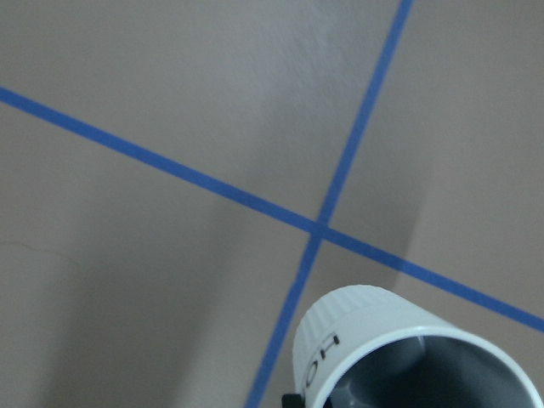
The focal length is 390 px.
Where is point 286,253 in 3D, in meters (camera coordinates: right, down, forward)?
(0.010, 0.039, 0.299)

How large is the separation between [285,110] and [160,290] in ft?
0.542

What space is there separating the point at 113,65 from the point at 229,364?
23.9cm

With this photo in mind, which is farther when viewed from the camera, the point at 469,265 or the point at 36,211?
the point at 469,265

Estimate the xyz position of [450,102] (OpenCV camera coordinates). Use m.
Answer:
(0.146, -0.083, 0.323)

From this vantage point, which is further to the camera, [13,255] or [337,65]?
[337,65]

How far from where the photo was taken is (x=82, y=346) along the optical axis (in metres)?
0.278

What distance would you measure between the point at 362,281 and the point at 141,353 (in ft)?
0.562

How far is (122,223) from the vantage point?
28.8 cm

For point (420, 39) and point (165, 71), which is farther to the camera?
point (420, 39)

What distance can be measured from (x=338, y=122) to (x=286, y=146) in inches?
1.82

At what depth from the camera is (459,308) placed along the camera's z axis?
0.310 m

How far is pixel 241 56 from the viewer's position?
307 millimetres

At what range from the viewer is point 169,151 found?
296 millimetres

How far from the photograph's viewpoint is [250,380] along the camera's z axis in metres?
0.288

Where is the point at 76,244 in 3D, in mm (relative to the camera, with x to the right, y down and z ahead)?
(-141, 30, 283)

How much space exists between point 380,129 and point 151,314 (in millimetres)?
225

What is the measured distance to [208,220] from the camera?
11.61 inches

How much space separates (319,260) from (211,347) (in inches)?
4.02

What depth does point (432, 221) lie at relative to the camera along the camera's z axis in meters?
0.313

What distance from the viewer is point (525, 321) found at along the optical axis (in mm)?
315
